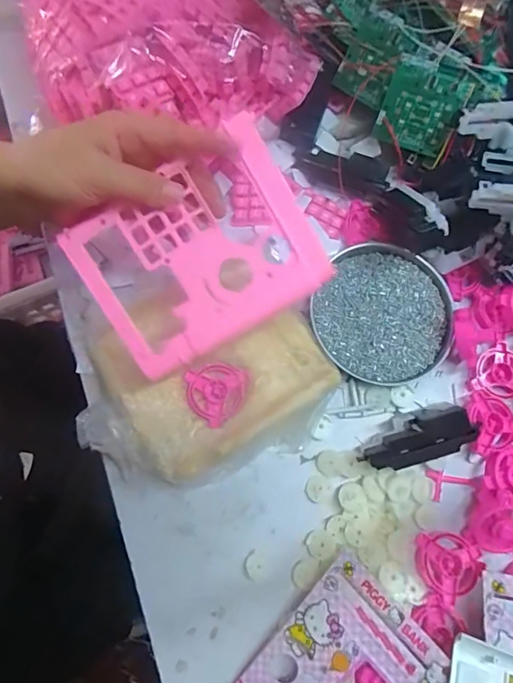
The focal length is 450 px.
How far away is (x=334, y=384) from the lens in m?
0.39

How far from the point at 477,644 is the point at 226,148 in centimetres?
39.7

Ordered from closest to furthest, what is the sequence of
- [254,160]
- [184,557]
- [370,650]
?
[254,160], [370,650], [184,557]

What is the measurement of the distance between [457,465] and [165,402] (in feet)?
0.89

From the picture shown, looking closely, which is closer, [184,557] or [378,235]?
[184,557]

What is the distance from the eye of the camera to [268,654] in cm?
34.5

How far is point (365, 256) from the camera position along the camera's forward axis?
0.45 meters

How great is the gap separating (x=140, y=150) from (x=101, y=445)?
22.7cm

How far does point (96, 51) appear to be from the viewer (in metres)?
0.39

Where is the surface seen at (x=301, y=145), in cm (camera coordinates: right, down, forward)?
(4.6, -20.3, 46.4)

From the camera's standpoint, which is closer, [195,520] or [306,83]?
[195,520]

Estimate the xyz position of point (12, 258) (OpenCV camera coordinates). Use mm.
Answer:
(-599, -204, 1098)

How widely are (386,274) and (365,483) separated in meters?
0.20

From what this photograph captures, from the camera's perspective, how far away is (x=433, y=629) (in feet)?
1.18

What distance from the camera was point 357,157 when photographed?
445mm

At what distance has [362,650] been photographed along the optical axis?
0.34 meters

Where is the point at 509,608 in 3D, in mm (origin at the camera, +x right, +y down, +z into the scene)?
(194, 205, 344)

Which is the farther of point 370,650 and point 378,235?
point 378,235

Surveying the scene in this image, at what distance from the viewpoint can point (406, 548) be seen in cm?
38.0

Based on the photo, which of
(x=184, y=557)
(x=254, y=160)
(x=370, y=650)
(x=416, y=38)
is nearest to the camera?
(x=254, y=160)

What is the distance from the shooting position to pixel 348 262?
1.451 ft

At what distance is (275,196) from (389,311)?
188 mm

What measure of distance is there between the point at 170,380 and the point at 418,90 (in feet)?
1.18
